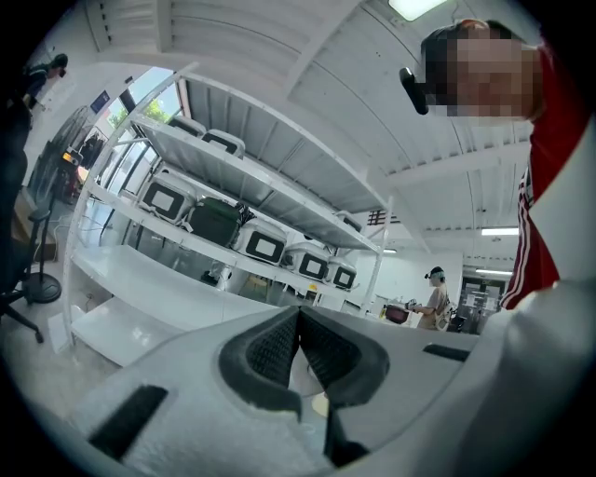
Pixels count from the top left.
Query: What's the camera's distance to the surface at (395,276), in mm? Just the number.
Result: 3845
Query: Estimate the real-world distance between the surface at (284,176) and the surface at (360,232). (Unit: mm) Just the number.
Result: 956
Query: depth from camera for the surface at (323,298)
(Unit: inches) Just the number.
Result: 58.4
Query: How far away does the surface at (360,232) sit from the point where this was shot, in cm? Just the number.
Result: 132.4
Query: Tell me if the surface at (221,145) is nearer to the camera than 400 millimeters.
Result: No
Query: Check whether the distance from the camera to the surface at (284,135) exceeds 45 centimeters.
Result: Yes
